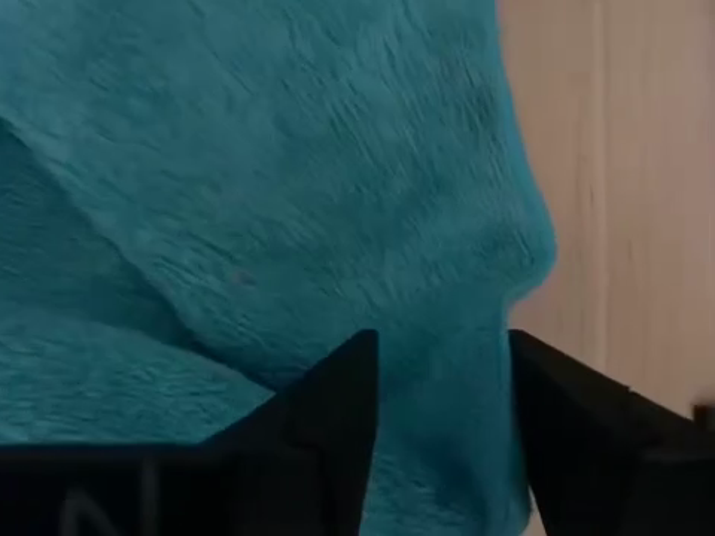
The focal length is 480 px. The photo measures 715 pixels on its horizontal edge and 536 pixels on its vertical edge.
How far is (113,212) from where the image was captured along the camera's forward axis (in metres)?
0.127

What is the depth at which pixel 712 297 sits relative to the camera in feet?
0.562

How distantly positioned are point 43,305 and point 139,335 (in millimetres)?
23

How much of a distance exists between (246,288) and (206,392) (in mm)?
28

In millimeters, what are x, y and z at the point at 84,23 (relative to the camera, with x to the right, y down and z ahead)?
(-66, -60, 124)

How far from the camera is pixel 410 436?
0.121 meters

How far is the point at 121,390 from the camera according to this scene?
123mm

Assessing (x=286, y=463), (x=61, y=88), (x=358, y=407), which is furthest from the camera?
(x=61, y=88)

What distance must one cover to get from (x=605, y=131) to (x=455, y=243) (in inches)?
2.95

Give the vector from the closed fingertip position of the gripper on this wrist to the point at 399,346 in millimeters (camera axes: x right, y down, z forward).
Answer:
(-9, 1, 21)

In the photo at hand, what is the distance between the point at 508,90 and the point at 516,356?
89 mm

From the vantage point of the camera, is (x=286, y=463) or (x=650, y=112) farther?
(x=650, y=112)

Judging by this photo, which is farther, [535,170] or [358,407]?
[535,170]

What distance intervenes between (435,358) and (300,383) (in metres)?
0.057

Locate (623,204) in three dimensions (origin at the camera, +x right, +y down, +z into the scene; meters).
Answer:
(0.094, -0.022, 0.162)

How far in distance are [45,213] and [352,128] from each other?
0.262ft

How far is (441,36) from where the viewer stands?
0.449 ft

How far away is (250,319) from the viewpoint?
13.0cm

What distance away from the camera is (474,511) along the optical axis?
114 millimetres

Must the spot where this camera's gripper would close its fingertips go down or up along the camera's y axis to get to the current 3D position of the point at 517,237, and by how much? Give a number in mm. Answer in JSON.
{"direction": "up", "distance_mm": 29}

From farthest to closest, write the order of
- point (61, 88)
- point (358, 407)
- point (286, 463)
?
point (61, 88)
point (358, 407)
point (286, 463)

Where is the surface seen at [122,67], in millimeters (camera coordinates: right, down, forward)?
(-58, -50, 127)

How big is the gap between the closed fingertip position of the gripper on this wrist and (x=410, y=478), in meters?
0.036

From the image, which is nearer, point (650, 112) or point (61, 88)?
point (61, 88)

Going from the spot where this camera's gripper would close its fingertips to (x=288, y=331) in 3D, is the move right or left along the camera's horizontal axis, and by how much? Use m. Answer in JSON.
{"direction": "left", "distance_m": 0.039}

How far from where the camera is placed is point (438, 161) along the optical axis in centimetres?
13.6

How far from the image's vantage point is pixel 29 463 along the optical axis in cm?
3.6
